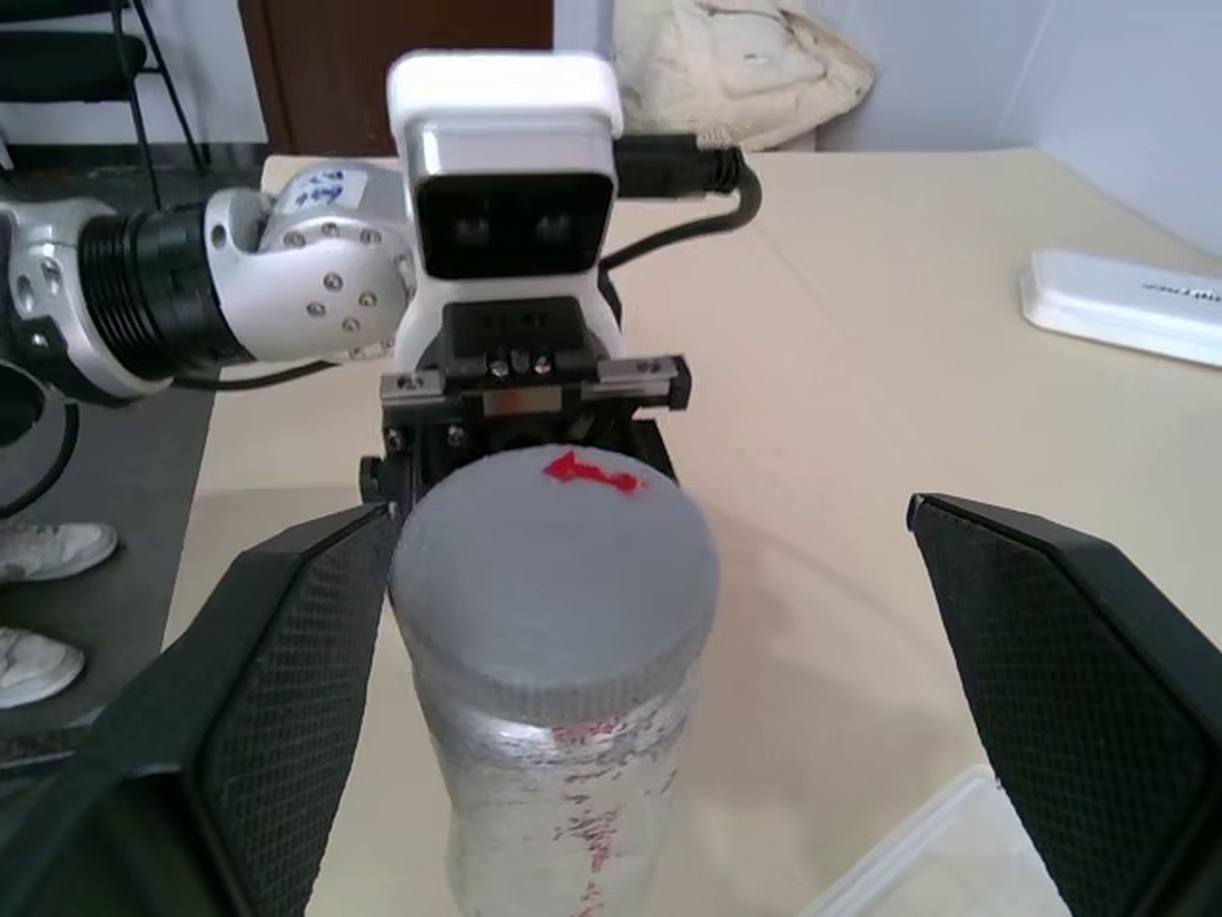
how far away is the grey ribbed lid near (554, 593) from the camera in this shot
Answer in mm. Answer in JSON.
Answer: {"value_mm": 100}
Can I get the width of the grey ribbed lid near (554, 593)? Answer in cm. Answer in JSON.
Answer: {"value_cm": 4.5}
